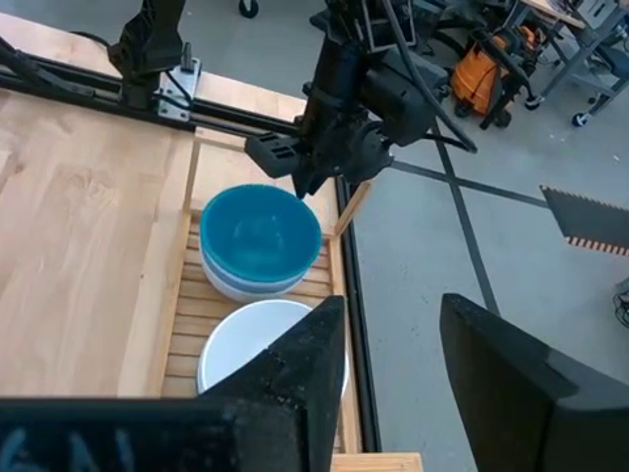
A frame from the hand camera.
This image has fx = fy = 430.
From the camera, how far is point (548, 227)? ~2.45 metres
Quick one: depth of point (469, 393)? ~0.08 metres
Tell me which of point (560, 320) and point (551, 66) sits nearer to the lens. point (560, 320)
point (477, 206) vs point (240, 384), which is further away point (477, 206)
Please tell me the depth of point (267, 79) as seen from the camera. ~2.43 metres
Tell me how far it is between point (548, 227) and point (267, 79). ~1.88 metres
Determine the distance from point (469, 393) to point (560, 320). ~2.31 metres
